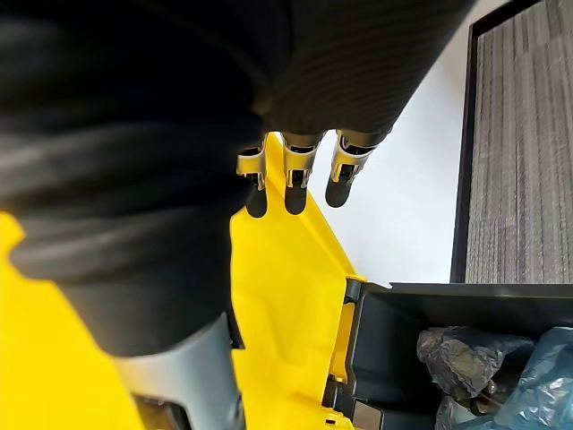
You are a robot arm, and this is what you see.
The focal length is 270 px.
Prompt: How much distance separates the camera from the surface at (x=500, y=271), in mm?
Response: about 571 millimetres

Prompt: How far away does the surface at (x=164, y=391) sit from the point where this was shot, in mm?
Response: about 58 millimetres

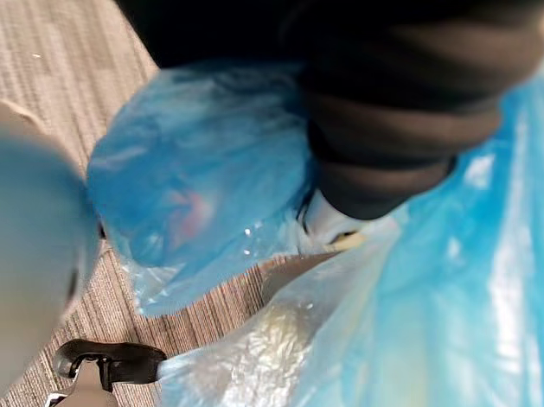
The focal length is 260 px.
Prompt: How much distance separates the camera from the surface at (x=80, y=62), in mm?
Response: about 534 millimetres

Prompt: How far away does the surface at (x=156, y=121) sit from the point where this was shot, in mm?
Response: about 74 millimetres

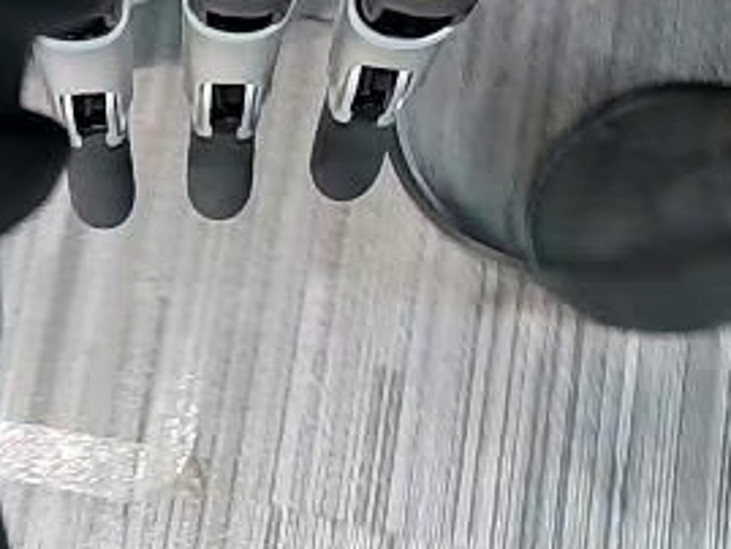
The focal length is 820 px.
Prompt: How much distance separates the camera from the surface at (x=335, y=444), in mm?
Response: about 632 millimetres

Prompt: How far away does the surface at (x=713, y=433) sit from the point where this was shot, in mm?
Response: about 564 millimetres

